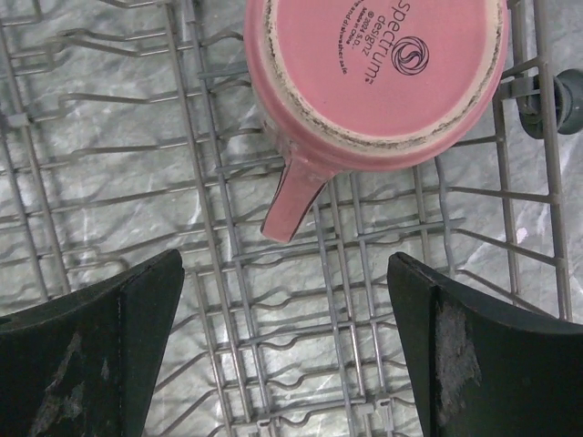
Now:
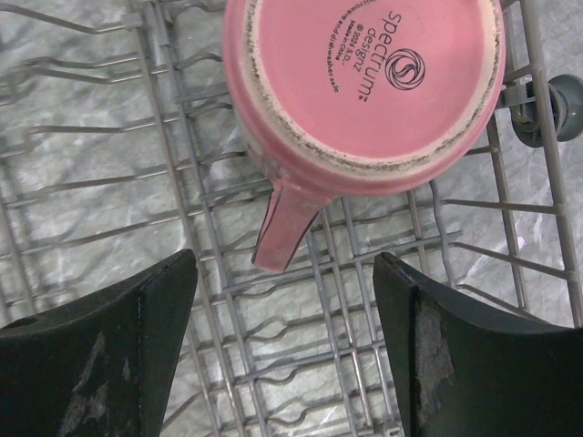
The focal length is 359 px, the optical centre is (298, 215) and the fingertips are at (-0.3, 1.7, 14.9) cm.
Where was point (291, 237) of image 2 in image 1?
[297, 207]
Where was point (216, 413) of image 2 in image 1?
[220, 372]
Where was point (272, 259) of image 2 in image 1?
[279, 229]
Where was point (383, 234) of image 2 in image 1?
[389, 216]
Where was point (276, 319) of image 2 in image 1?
[281, 289]
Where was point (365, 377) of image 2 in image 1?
[361, 350]
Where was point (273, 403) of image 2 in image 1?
[273, 367]
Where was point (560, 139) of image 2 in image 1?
[562, 132]
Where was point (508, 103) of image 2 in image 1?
[515, 94]
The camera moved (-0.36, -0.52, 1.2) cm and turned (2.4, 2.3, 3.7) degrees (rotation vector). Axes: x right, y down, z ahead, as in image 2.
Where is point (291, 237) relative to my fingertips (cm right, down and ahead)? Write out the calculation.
In image 1: (297, 207)
Lens distortion: small
Corrected for the turn = (297, 207) rotated by (-2.4, -2.3, -3.7) degrees = (283, 223)
Shift in y = 223 - 237 = -14 px
Pixels from centre = 223 - 215 = 8 px
Depth = (focal length * move down - pixels from centre * move ahead) / shift = (359 * (-0.52) - 8 * 1.2) / (-14) = (-186.68 - 9.6) / (-14) = -196.28 / (-14) = 14.0 cm
Right of the camera = (x - centre x) * depth / focal length = (291 - 298) * 14.0 / 359 = -0.3 cm
Down from the camera = (y - centre y) * depth / focal length = (237 - 215) * 14.0 / 359 = 0.9 cm
Offset = (right, down, depth) - fingertips = (-0.3, 0.9, 14.0) - (-0.3, 1.7, 14.9) = (0.0, -0.8, -0.9) cm
Between the fingers? maybe
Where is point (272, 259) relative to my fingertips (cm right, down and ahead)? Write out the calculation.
In image 1: (279, 229)
Lens distortion: small, but the point shifts too little to triangulate reliably
Depth by eye: about 15.7 cm
Right of the camera = (x - centre x) * depth / focal length = (272 - 298) * 15.7 / 359 = -1.1 cm
Down from the camera = (y - centre y) * depth / focal length = (259 - 215) * 15.7 / 359 = 1.9 cm
Offset = (right, down, depth) - fingertips = (-1.1, 1.9, 15.7) - (-0.3, 1.7, 14.9) = (-0.8, 0.2, 0.8) cm
Between the fingers? yes
